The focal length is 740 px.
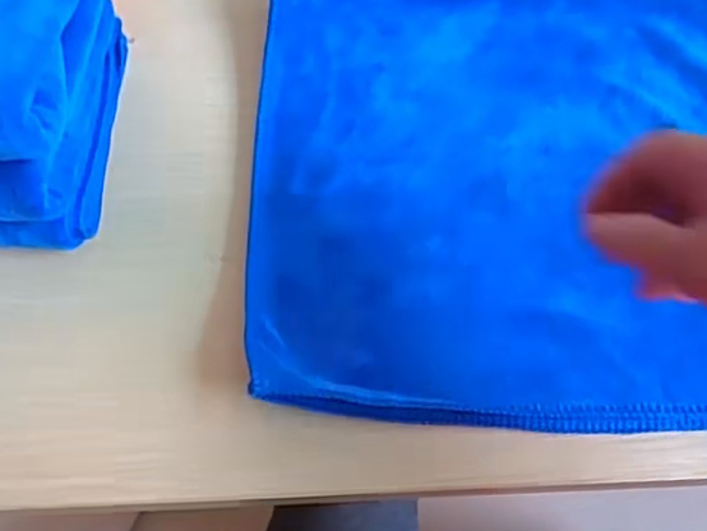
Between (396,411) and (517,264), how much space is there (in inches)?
4.46

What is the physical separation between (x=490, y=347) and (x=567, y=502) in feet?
2.704

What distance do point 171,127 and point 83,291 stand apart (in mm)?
123

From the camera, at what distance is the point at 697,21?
1.632 ft

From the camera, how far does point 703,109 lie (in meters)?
0.468

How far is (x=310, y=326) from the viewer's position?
0.405m

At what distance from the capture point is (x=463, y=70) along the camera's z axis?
48.6 cm

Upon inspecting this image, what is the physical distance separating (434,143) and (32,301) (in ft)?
0.863

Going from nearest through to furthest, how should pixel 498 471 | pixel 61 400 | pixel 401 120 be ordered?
pixel 498 471 → pixel 61 400 → pixel 401 120

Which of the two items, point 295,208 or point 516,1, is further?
point 516,1

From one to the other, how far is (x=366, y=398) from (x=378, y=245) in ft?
0.310

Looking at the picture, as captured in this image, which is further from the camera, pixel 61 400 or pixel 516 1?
pixel 516 1

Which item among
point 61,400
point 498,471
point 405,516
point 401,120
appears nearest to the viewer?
point 498,471

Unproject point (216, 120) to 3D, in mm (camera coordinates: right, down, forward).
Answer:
(-90, -95, 495)

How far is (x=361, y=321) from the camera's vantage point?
0.409 metres

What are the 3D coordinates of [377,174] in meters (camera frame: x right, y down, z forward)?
(0.014, -0.055, 0.451)

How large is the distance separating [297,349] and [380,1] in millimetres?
255

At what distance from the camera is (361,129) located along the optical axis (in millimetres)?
468

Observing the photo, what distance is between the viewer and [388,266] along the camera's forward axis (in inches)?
16.72

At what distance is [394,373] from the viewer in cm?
39.4

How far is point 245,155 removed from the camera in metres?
0.467

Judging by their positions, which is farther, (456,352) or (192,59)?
(192,59)

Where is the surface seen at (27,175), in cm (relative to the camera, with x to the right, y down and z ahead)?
(-16.8, -4.6, 38.6)
